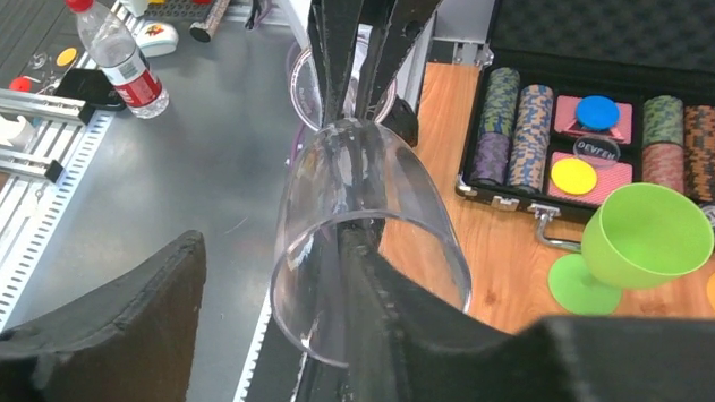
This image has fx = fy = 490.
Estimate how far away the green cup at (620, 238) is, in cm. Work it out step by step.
Actual size ~ 7.8 cm
Edge pixels: (603, 204), (645, 287)
Apparent size = sqrt((645 - 603)**2 + (287 - 204)**2) = 93 px
Depth = focal length * actual size / apparent size = 490 * 7.8 / 93 = 41.1 cm
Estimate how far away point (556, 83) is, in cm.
64.6
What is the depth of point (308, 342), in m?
0.143
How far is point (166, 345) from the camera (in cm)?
8.8
